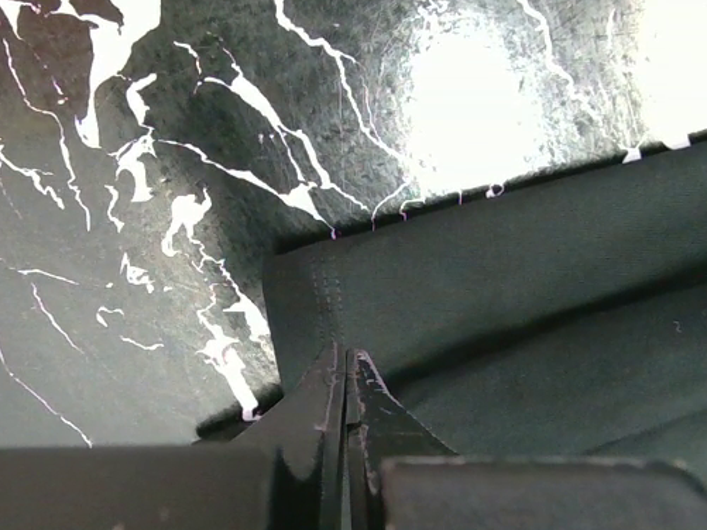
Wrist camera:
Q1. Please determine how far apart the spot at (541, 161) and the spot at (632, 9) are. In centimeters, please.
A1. 4.8

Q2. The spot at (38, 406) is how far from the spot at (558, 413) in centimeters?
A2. 17.4

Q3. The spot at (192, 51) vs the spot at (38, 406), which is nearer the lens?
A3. spot at (192, 51)

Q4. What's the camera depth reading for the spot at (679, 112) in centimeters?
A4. 16.9

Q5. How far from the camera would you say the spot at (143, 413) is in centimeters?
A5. 18.7

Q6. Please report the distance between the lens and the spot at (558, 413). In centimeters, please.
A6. 17.7

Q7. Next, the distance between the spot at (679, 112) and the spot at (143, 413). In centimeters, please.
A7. 19.9

